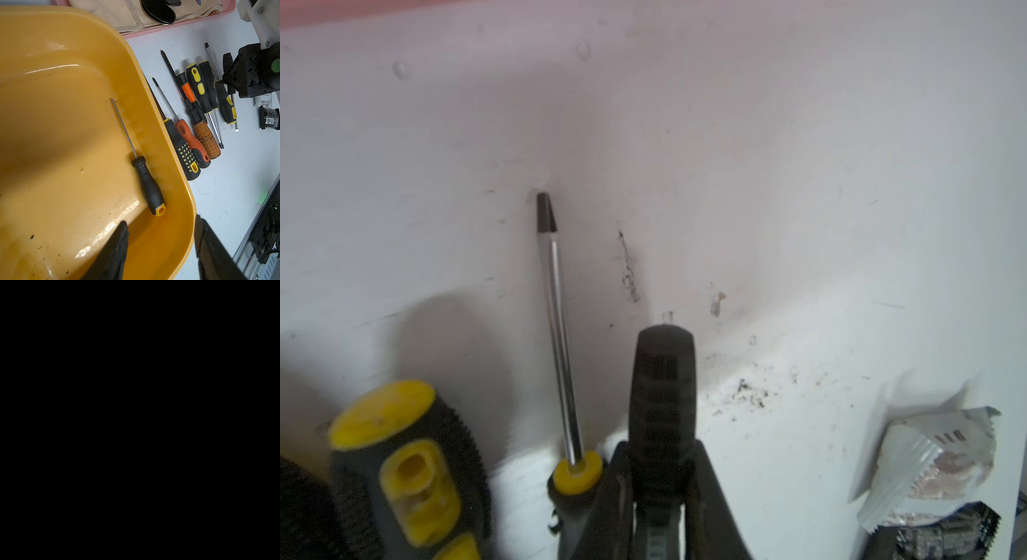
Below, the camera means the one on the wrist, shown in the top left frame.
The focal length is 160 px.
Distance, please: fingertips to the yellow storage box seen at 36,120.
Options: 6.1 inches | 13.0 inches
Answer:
6.1 inches
